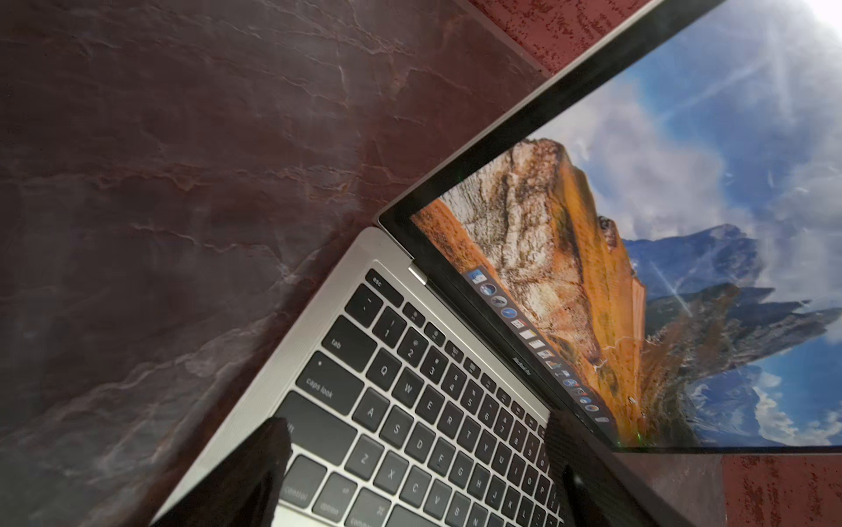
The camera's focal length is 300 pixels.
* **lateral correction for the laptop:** 92 mm to the right
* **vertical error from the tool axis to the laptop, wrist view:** 17 mm up
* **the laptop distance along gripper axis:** 68 mm
